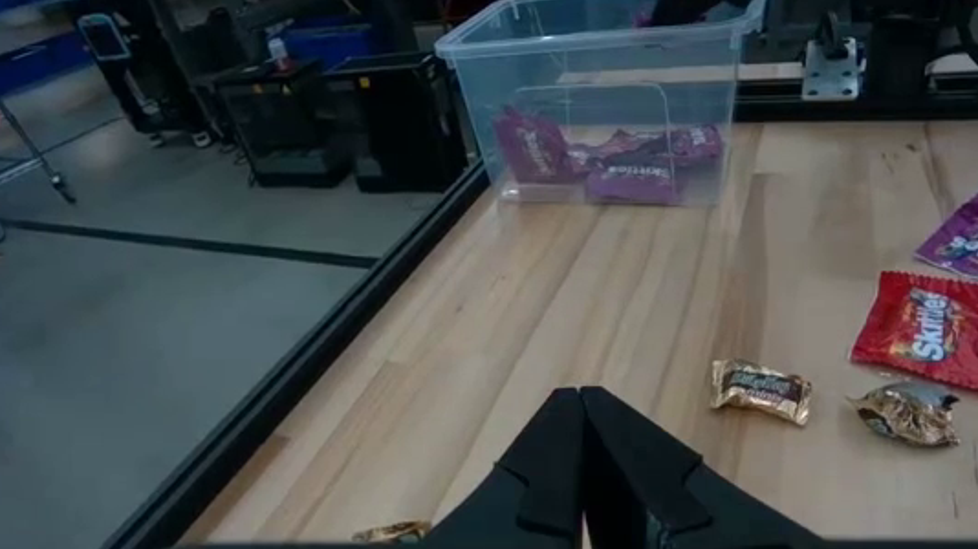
**Which half of a non-mirrored copy of this photo contains the red packet at x=936, y=332, right or left?**
Right.

**To extend this photo's scene beyond the gripper, continuing away from the red packet at x=936, y=332, should I add canvas on the right or left edge?**
Left.

